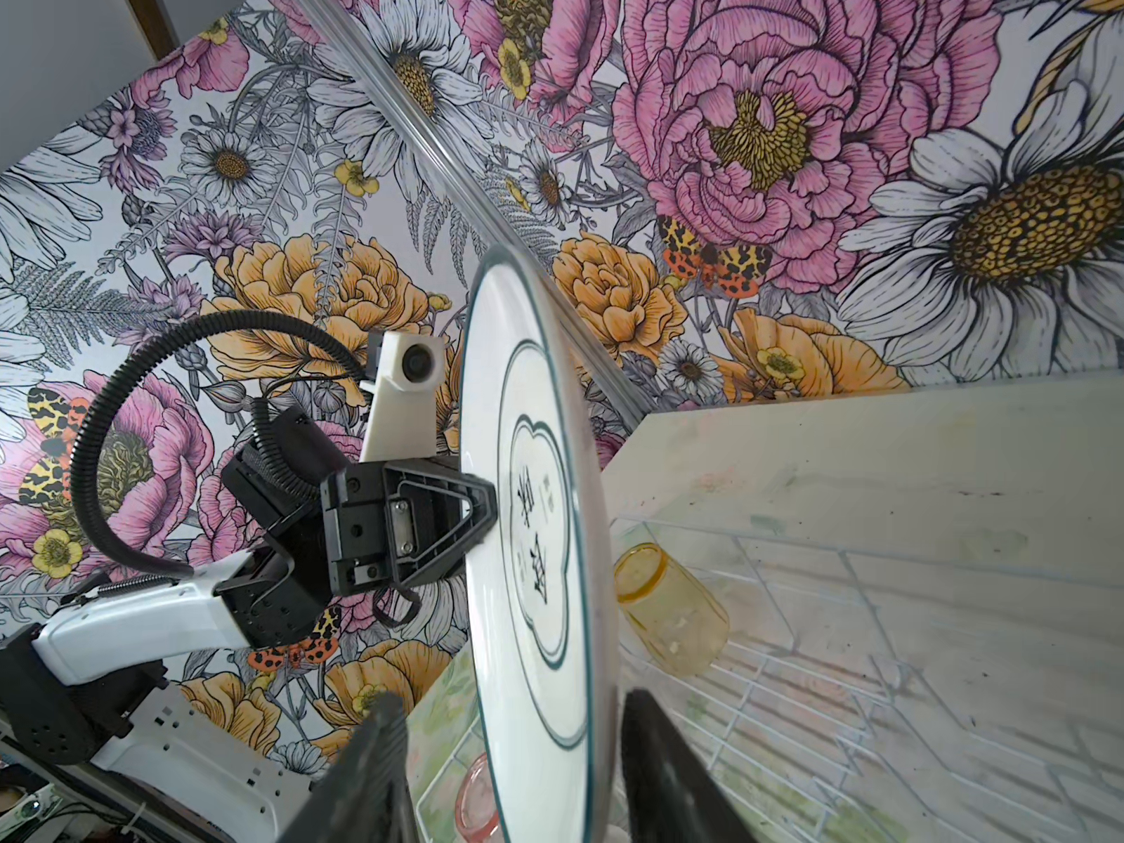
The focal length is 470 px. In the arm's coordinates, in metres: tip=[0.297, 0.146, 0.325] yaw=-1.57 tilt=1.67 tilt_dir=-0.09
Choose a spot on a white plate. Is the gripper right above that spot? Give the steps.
White plate: pixel (537, 569)
Where the gripper would land: below the image
Gap right in the image: about 0.003 m
Gap up in the image: about 0.059 m
Image right, in the arm's axes = (cos(yaw), sin(yaw)) = (cos(-1.57), sin(-1.57)) = (0.001, -1.000)
Image up, in the arm's axes = (-sin(yaw), cos(yaw)) = (1.000, 0.001)
Move = gap right * image right + gap up * image up = 0.003 * (0.001, -1.000) + 0.059 * (1.000, 0.001) = (0.059, -0.003) m
Target = tip + move = (0.297, 0.146) + (0.059, -0.003) = (0.356, 0.143) m
Distance to move = sqrt(0.059^2 + (-0.003)^2) = 0.059 m
Lined up (within 0.02 m)? 0.059 >= 0.02, so no
